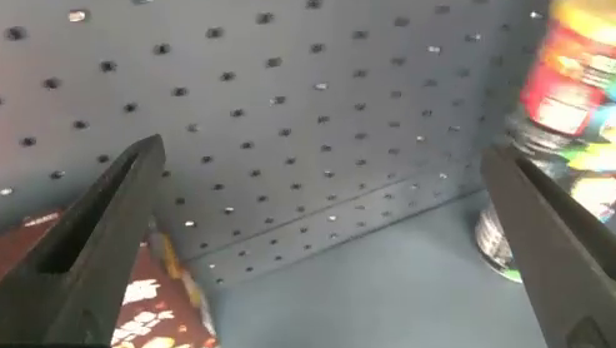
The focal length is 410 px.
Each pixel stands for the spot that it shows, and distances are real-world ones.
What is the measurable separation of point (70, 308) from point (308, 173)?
0.212m

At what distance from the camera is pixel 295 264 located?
1.127ft

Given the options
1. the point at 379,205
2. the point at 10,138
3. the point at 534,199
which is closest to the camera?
the point at 534,199

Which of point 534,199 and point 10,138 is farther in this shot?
point 10,138

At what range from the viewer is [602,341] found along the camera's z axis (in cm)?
7.8

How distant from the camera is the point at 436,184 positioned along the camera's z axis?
351 millimetres

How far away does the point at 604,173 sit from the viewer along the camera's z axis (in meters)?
0.242

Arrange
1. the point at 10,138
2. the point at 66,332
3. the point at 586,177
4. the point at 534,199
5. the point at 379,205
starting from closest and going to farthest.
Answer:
the point at 66,332, the point at 534,199, the point at 10,138, the point at 586,177, the point at 379,205

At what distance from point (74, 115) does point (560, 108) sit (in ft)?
0.783

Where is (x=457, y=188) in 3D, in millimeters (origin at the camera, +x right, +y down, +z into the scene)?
(133, 13, 368)

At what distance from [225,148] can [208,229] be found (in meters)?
0.070

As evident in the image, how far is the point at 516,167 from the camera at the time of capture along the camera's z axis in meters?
0.109

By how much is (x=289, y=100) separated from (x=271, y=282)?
0.548 ft

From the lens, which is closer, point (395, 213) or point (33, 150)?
point (33, 150)

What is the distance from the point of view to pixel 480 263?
0.337 meters

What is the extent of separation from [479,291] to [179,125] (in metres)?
0.255

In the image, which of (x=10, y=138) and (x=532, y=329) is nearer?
(x=10, y=138)

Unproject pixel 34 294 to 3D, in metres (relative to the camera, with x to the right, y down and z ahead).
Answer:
(-0.049, 0.022, 0.071)

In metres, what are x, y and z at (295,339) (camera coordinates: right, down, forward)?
(-0.009, 0.123, 0.302)

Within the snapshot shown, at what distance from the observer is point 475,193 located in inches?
15.16

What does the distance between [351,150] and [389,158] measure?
0.120 ft

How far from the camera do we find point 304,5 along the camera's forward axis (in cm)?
19.5

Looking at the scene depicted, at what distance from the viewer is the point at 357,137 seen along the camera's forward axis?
273mm
